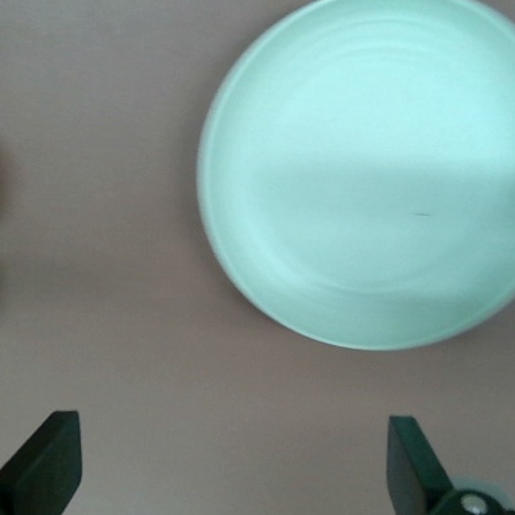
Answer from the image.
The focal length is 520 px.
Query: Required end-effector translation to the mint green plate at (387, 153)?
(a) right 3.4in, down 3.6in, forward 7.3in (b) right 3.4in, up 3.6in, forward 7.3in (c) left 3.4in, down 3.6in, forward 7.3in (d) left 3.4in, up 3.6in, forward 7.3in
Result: b
